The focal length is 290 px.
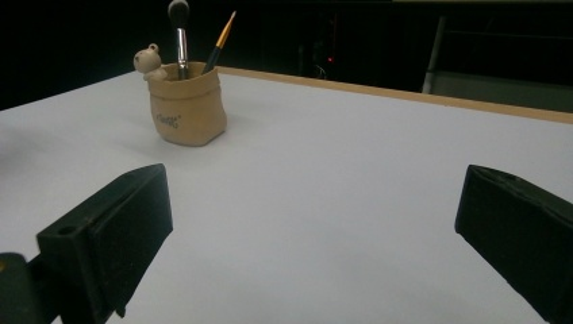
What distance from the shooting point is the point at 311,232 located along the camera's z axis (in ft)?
0.702

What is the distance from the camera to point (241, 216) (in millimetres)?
232

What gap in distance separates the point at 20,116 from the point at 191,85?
326 mm

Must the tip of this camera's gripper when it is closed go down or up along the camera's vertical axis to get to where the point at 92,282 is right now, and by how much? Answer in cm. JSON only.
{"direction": "down", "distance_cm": 1.8}

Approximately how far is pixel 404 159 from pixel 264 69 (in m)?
1.392

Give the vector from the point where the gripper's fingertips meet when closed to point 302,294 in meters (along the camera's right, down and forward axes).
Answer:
(0.001, 0.072, 0.060)

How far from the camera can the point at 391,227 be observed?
0.214 meters

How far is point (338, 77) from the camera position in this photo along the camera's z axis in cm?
197.6

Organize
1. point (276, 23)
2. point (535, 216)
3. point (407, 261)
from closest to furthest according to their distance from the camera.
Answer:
point (535, 216) → point (407, 261) → point (276, 23)

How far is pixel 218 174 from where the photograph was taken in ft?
0.931

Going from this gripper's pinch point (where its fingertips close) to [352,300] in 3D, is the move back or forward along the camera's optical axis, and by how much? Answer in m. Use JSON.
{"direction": "forward", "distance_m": 0.056}

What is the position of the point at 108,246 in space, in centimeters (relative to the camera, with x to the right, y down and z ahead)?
(-3.7, 1.8, 6.1)

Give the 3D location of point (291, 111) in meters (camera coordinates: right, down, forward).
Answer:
(0.007, -0.069, 0.404)

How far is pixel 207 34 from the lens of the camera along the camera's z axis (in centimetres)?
138.0

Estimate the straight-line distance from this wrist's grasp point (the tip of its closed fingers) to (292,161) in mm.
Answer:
185

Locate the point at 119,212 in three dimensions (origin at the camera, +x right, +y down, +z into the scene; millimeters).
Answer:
(-37, 11, 65)

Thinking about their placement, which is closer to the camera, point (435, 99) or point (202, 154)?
point (202, 154)

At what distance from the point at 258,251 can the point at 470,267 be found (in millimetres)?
136

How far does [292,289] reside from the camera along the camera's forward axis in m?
0.176

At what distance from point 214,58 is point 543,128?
37.7cm

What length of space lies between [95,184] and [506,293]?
33.4 centimetres

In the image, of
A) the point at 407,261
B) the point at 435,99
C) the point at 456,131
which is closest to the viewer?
the point at 407,261

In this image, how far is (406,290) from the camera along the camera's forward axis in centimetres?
17.1

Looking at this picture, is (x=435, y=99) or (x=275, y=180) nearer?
(x=275, y=180)

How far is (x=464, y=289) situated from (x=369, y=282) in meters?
0.054

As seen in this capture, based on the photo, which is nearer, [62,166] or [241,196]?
[241,196]

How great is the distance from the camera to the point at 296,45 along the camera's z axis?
5.377ft
